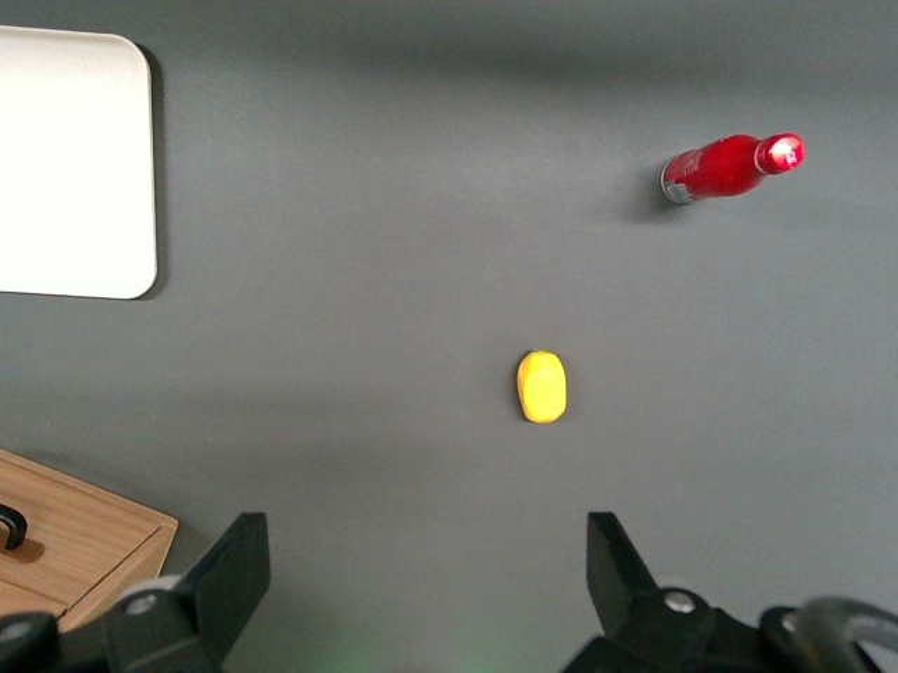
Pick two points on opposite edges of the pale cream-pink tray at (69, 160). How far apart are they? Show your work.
Actual span ≈ 26.7 cm
Edge pixels: (81, 32), (81, 296)
Apparent span = 296 − 32 = 264 px
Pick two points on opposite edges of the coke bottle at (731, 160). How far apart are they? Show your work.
Actual span ≈ 5.3 cm
Edge pixels: (724, 138), (742, 194)
Apparent span = √((742 − 724)² + (194 − 138)²) = 59 px
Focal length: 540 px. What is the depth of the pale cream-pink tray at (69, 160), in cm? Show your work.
Depth = focal length × actual span ÷ apparent span = 540 × 26.7 ÷ 264 = 54.6 cm
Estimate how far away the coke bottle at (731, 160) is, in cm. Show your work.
Depth = focal length × actual span ÷ apparent span = 540 × 5.3 ÷ 59 = 48.5 cm
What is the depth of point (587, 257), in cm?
58.7
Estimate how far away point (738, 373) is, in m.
0.614
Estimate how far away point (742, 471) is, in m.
0.635
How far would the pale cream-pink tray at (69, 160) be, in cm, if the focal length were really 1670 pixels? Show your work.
Depth = focal length × actual span ÷ apparent span = 1670 × 26.7 ÷ 264 = 168.9 cm
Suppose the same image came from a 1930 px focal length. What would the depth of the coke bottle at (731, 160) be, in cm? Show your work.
Depth = focal length × actual span ÷ apparent span = 1930 × 5.3 ÷ 59 = 173.4 cm
